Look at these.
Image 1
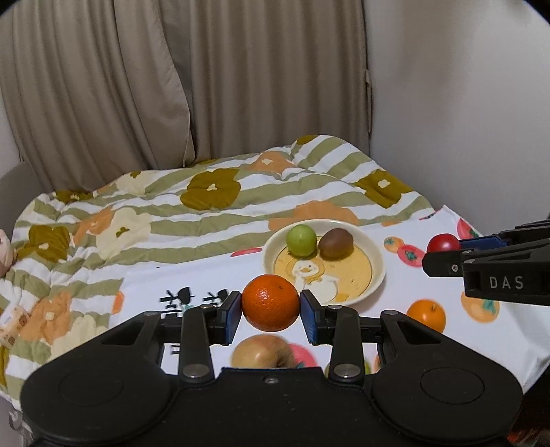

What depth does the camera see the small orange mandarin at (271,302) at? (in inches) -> 5.4
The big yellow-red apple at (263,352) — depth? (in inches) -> 9.6
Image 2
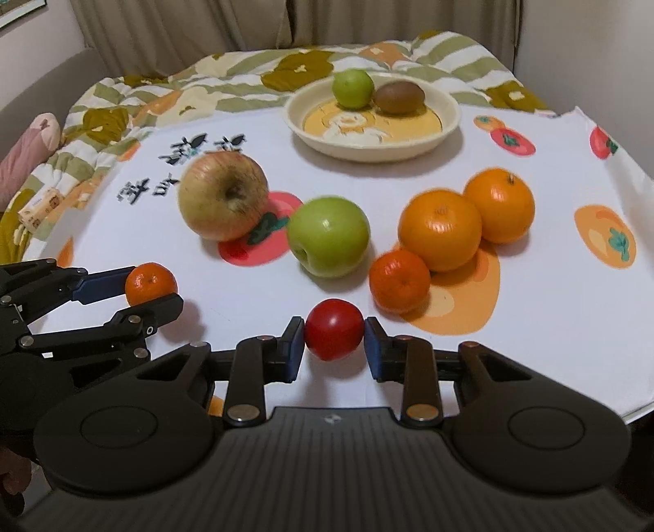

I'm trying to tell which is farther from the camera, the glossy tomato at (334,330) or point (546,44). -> point (546,44)
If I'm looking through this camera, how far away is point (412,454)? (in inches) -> 1.7
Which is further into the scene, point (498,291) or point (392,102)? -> point (392,102)
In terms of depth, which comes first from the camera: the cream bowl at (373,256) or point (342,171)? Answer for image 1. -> cream bowl at (373,256)
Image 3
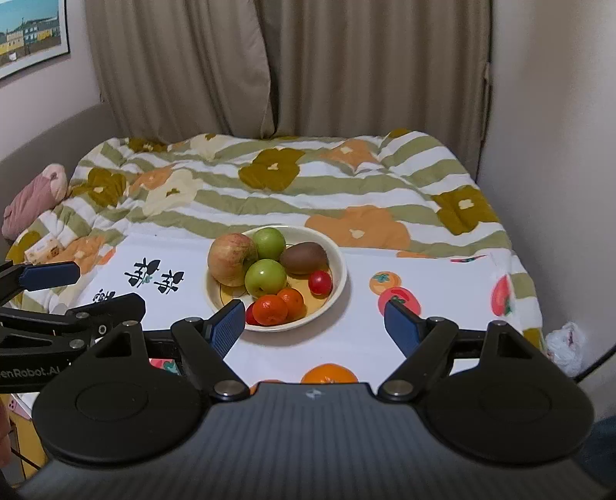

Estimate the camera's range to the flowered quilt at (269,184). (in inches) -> 39.2
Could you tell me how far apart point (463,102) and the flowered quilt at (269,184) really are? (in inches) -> 39.9
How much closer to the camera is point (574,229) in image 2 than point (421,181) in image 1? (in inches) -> 33.6
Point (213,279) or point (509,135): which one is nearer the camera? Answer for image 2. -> point (213,279)
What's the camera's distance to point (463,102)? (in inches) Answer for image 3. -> 45.0
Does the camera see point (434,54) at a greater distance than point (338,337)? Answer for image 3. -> Yep.
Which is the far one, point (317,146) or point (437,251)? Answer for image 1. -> point (317,146)
